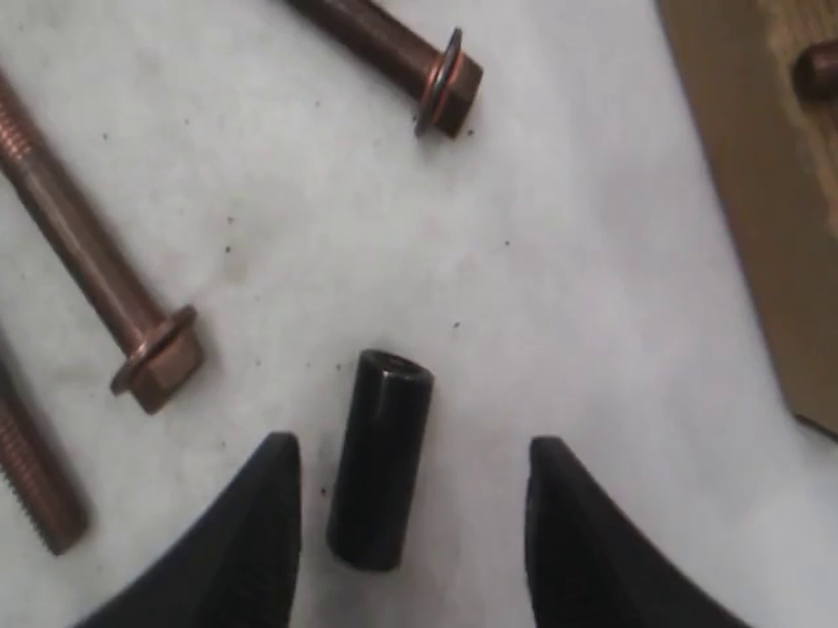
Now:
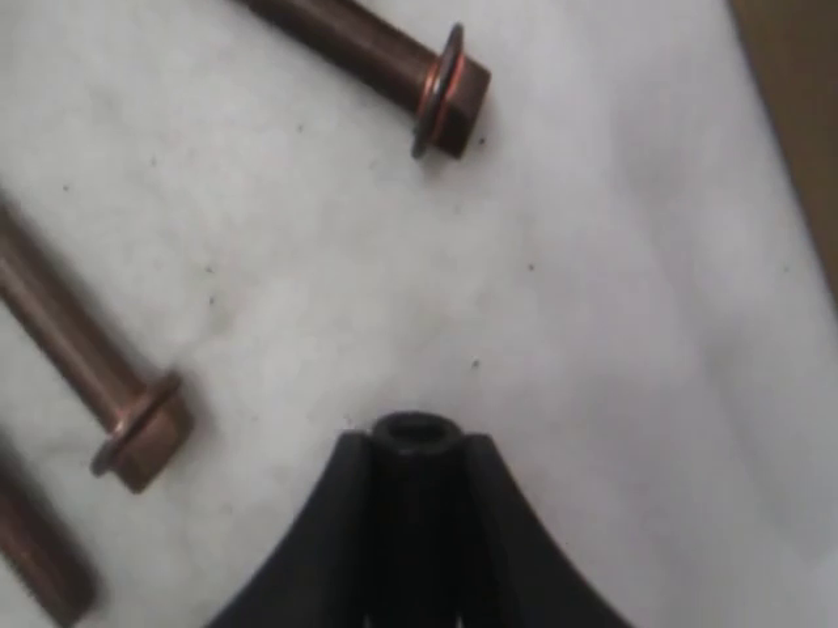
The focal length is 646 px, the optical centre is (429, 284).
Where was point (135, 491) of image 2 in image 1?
[148, 413]
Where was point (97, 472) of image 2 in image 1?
[115, 392]
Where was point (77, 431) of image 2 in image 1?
[91, 359]
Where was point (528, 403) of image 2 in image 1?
[501, 363]
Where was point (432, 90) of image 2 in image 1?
[442, 77]
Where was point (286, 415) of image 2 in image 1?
[284, 360]
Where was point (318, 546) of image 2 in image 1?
on the gripper
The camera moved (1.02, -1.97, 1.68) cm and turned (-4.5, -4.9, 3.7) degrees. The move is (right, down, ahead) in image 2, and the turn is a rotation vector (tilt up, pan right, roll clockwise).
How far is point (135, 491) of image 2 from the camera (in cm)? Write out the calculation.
Same point in image 1: (148, 413)
Lens distortion: small
Corrected for the turn = (148, 413) rotated by (4.5, 4.9, -3.7) degrees = (221, 373)
Parallax in y = 373 - 491 = -118 px
Pixels from centre = 373 - 284 = 89 px
Depth = (focal length * move down - pixels from centre * move ahead) / parallax = (646 * (-1.97) - 89 * 1.68) / (-118) = (-1272.62 - 149.52) / (-118) = -1422.14 / (-118) = 12.1 cm
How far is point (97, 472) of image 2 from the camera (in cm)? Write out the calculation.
Same point in image 1: (115, 392)
Lens distortion: small
Corrected for the turn = (115, 392) rotated by (4.5, 4.9, -3.7) degrees = (189, 355)
Parallax in y = 355 - 472 = -117 px
Pixels from centre = 355 - 284 = 71 px
Depth = (focal length * move down - pixels from centre * move ahead) / parallax = (646 * (-1.97) - 71 * 1.68) / (-117) = (-1272.62 - 119.28) / (-117) = -1391.9 / (-117) = 11.9 cm
